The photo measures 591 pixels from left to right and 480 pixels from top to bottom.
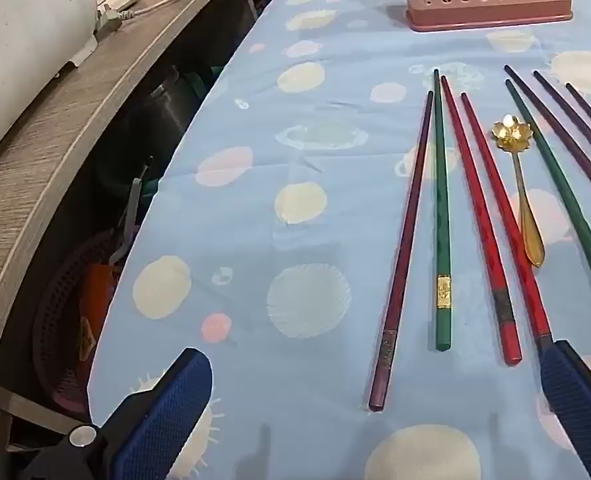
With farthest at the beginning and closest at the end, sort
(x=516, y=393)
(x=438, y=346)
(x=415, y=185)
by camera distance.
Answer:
(x=415, y=185), (x=438, y=346), (x=516, y=393)

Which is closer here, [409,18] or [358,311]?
[358,311]

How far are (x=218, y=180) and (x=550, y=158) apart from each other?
239mm

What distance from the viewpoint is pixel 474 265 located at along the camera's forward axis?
0.668ft

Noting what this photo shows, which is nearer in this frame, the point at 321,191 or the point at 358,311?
the point at 358,311

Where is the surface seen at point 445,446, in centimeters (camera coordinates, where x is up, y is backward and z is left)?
(-9.5, -15.8, -6.4)

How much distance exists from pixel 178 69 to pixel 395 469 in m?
0.68

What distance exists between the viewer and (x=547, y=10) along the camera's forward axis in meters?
0.31

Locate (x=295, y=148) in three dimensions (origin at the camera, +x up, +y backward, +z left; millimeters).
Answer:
(69, -301, 1)

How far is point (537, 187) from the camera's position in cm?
21.8

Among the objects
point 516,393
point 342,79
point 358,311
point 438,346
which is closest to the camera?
point 516,393

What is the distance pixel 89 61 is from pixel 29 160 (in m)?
0.18

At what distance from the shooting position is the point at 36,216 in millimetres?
253

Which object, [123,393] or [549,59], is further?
[549,59]

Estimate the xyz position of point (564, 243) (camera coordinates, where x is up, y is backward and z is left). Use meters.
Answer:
(-0.003, -0.191, -0.149)

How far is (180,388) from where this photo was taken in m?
0.10

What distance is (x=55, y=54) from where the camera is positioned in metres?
0.37

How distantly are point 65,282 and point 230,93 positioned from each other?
0.41 m

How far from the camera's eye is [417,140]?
270 millimetres

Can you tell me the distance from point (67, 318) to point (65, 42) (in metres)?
0.39

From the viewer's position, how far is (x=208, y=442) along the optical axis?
194mm

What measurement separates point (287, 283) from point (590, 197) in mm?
194

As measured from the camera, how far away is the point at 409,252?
220 millimetres
